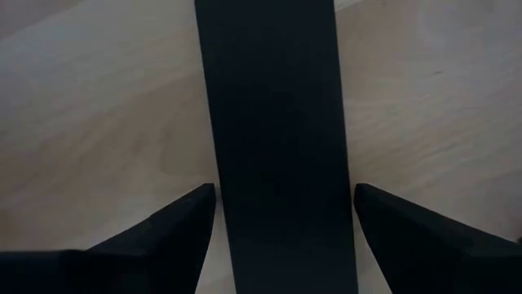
[request] Determine whether the black cover strip @ [273, 122] is within 0.7 inches of the end-effector fingertips.
[A] No
[B] Yes
[reply] A
